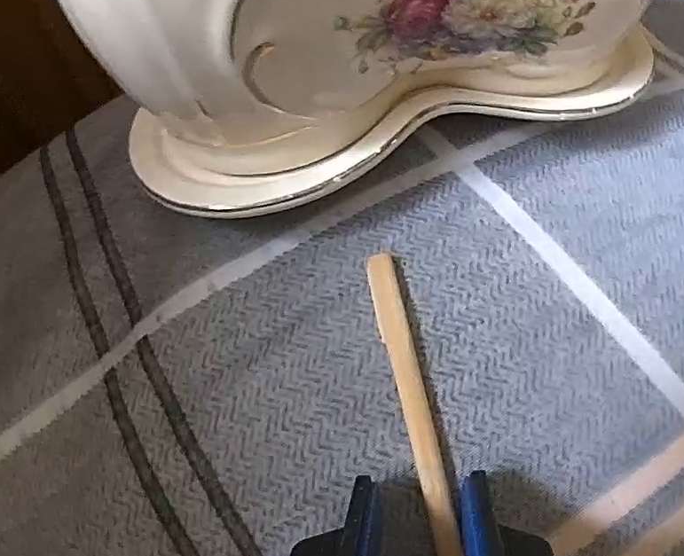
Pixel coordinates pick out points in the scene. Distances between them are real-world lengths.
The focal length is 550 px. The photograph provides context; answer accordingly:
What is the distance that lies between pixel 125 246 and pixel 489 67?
12.9 centimetres

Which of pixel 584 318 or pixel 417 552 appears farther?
pixel 584 318

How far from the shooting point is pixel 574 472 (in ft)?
0.384

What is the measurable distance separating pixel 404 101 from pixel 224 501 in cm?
12.3

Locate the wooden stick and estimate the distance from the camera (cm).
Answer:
(424, 432), 12.8 cm

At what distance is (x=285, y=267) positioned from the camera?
16.2cm

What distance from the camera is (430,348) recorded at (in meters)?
0.141

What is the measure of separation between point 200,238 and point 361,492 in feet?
0.328

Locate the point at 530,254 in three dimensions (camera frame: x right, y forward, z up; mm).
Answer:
(54, 152, 8)

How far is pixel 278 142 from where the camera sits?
0.479ft

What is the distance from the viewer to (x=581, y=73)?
15.1cm

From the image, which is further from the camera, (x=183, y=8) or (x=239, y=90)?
(x=239, y=90)

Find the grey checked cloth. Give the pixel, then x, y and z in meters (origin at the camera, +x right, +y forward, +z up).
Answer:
[601, 325], at (0.070, 0.136, -0.012)

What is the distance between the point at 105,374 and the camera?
15.2 centimetres

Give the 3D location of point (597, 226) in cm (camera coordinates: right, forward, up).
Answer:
(7.7, 15.4, 1.8)

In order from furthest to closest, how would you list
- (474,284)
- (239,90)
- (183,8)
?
(474,284) > (239,90) > (183,8)

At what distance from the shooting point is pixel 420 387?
0.442 feet

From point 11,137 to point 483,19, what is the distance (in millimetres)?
385

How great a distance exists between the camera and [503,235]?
157 mm
